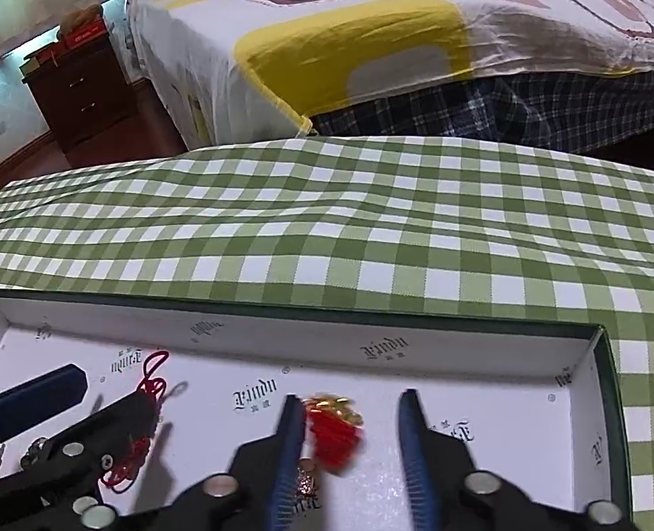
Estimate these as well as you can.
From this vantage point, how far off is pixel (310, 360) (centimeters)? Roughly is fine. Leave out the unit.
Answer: 16
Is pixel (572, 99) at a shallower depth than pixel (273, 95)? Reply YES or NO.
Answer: NO.
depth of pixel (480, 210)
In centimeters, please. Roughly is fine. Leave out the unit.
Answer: 24
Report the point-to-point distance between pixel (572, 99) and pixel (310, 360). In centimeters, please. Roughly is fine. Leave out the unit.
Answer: 51
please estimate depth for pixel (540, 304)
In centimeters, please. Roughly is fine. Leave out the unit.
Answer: 16
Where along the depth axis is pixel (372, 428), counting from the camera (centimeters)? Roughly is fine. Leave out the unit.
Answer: 14
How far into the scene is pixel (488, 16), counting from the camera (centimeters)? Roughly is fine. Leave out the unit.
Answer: 34
